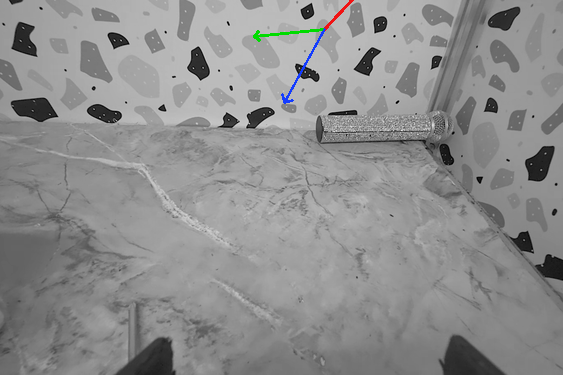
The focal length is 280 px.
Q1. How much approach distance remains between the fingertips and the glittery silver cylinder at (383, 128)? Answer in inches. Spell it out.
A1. Fourteen inches

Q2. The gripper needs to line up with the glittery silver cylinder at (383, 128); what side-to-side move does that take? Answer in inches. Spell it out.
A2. Five inches to the right

